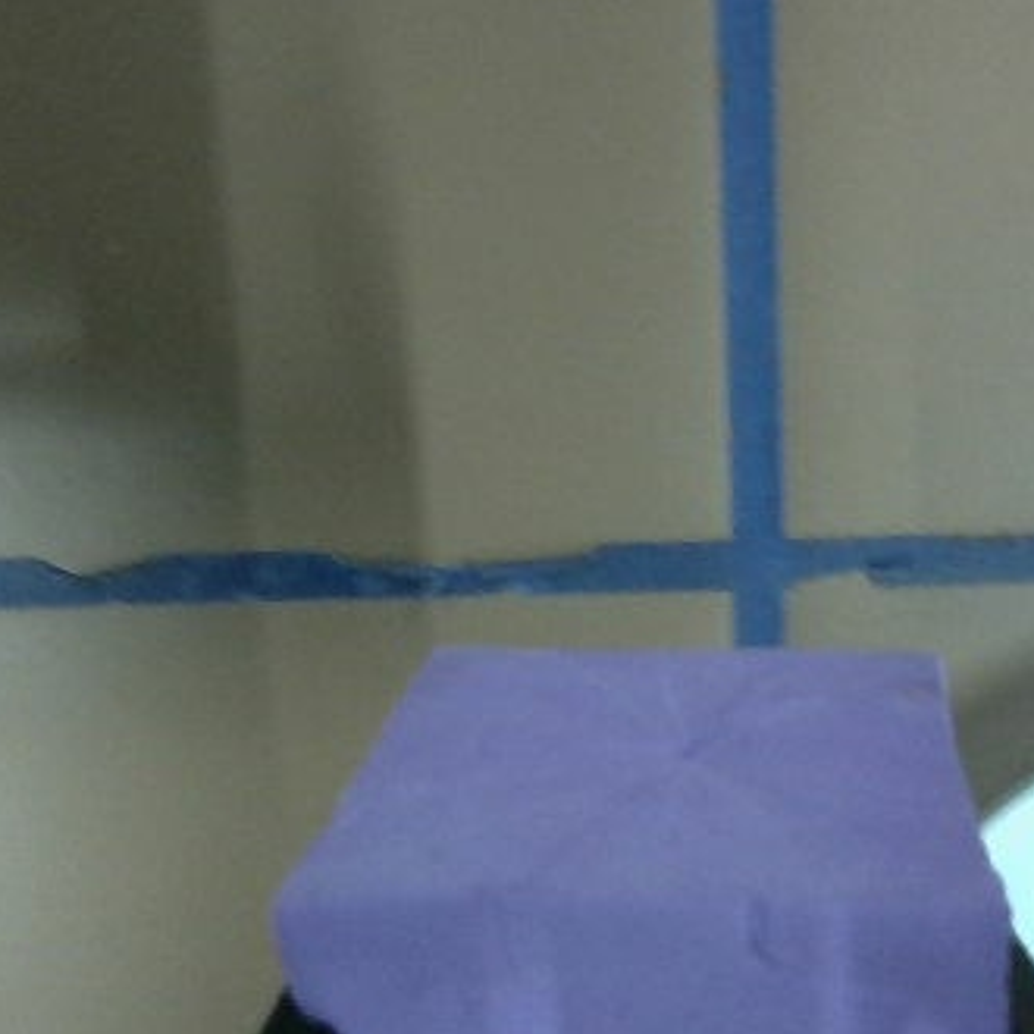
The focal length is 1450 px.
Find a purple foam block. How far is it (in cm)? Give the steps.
Position in the image: (640, 922)
Endpoints: (280, 919), (1007, 919)
Span in the image = 1007 − 280 = 727 px
Real span ≈ 6.7 cm
Depth = focal length × real span ÷ span in the image = 1450 × 6.7 ÷ 727 = 13.4 cm
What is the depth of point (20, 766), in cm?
28.5
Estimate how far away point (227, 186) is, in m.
0.255
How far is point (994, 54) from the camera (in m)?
0.241
